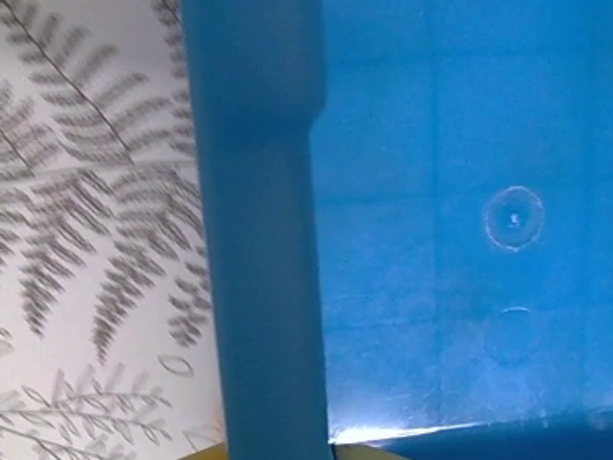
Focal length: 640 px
Point (463, 352) is at a depth of 17 cm.
Along the camera's viewing axis, point (607, 195) is 17 cm out.
The camera depth at point (168, 358) is 17 cm.
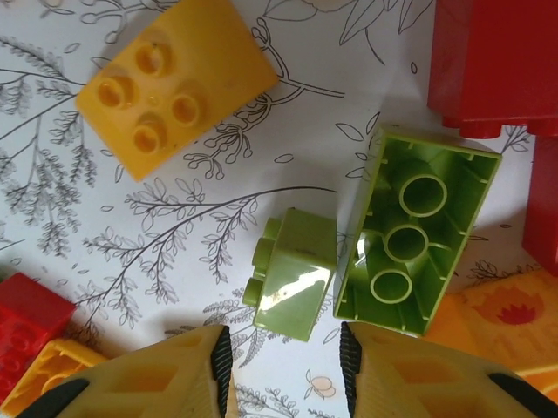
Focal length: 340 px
Point (388, 57) is at a depth of 10 cm.
Along the camera's viewing axis, point (41, 364) is 15 cm out.
The camera depth at point (36, 386) is 15 cm.
